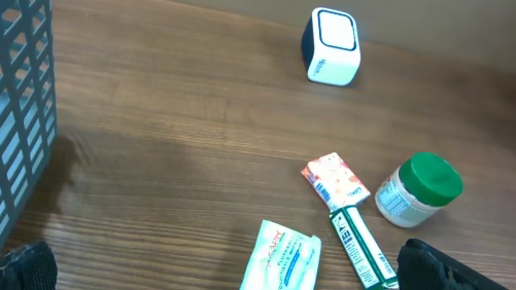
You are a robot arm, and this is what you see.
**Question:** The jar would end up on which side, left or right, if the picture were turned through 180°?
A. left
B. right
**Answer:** A

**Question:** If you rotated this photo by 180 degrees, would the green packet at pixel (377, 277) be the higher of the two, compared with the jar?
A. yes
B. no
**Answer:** A

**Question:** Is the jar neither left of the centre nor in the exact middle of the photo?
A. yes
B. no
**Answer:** A

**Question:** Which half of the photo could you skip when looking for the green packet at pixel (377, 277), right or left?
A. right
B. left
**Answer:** B

